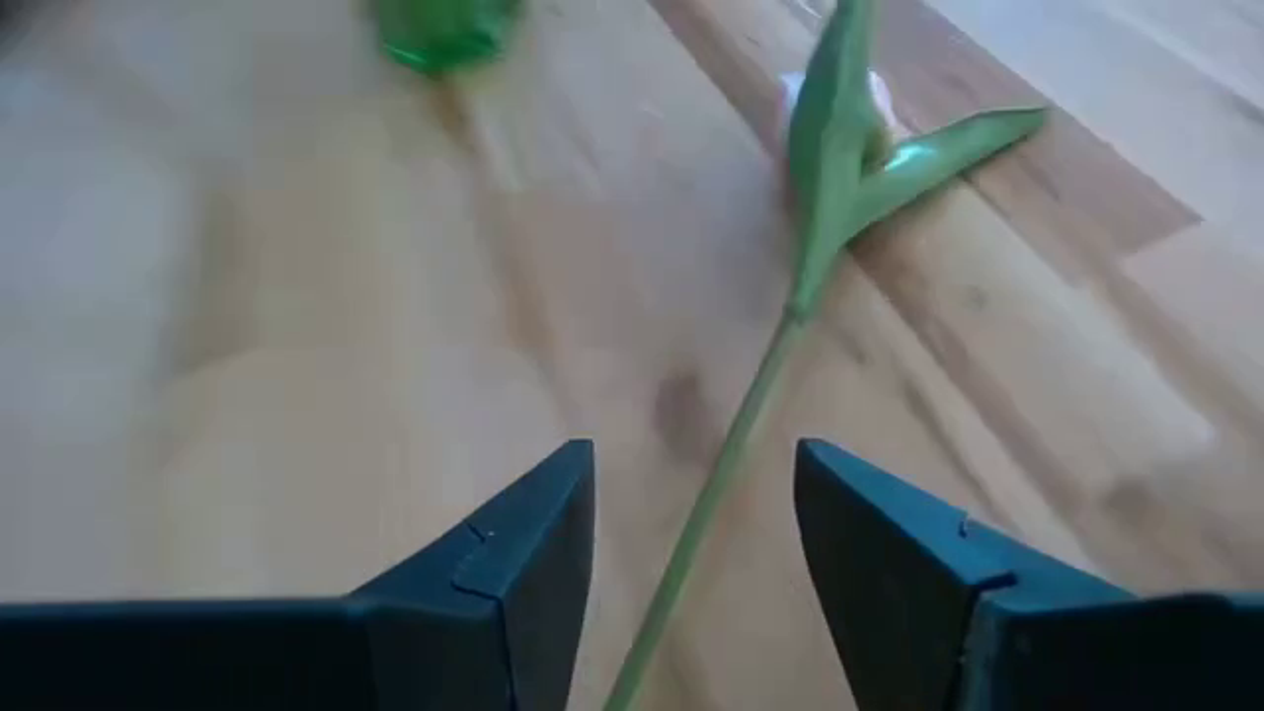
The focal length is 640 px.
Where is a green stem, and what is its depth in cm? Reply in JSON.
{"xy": [721, 476], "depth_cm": 16.3}
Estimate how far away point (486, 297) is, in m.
0.208
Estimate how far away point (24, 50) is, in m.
0.366
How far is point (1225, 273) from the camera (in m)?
0.167
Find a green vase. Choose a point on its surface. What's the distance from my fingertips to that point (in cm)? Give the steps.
Where the fingertips would meet: pixel (707, 468), depth ≈ 10.9 cm
Green vase: pixel (441, 32), depth ≈ 26.3 cm
Ahead = object depth - fingertip depth = 26.3 - 10.9 = 15.4 cm
Right of the fingertips ≈ -9.5 cm
Down from the fingertips ≈ -15.3 cm
Distance = sqrt(ahead^2 + right^2 + down^2) = sqrt(15.4^2 + (-9.5)^2 + (-15.3)^2) = 23.7 cm
